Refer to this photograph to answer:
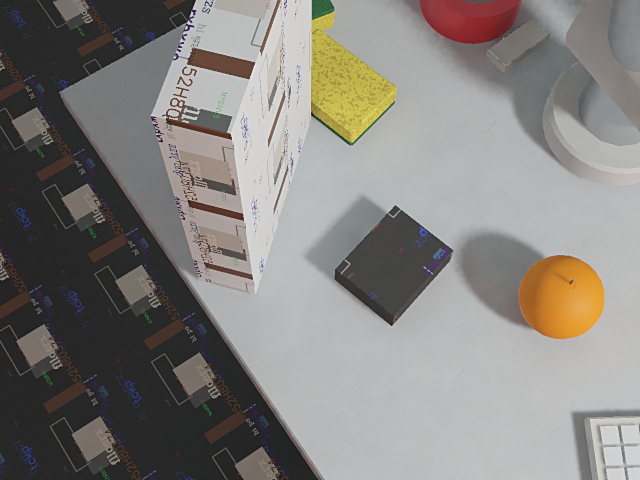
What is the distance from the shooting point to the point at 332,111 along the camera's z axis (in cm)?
100.3

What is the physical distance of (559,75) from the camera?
102.2 centimetres

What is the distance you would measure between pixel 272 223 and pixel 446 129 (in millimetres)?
221

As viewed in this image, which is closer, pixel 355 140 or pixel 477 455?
pixel 477 455

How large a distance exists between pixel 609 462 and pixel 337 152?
1.319 ft

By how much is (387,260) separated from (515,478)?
232 millimetres

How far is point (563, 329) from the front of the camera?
894mm

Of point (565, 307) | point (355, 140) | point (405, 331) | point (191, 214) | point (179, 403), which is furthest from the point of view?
point (179, 403)

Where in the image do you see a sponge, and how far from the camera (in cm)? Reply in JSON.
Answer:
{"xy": [346, 90], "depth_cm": 101.3}

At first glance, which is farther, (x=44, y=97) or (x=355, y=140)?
(x=44, y=97)

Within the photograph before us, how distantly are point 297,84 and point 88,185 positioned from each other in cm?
96.7

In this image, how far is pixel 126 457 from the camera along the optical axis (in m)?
1.579

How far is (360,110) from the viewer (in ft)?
3.294

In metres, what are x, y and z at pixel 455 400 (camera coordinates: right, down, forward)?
(0.127, 0.150, 0.919)

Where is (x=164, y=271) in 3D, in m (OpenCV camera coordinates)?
(-0.270, 0.055, 1.704)

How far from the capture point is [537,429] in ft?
2.984

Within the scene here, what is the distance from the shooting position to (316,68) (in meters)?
1.023

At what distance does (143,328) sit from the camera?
1664 millimetres
